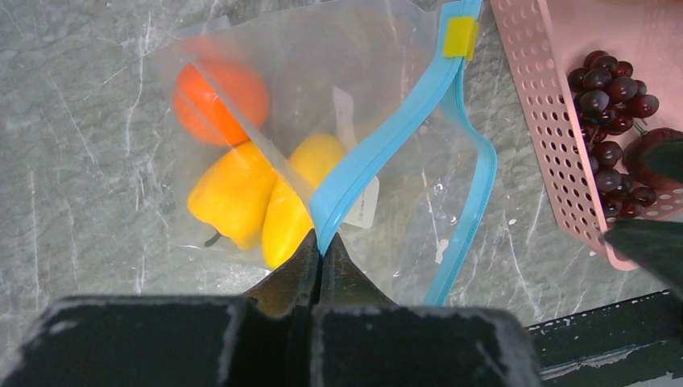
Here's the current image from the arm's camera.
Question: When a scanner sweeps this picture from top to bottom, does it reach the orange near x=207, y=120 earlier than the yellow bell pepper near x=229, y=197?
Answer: Yes

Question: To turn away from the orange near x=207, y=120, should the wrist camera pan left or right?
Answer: Right

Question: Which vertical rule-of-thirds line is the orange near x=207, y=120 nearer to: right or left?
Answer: Left

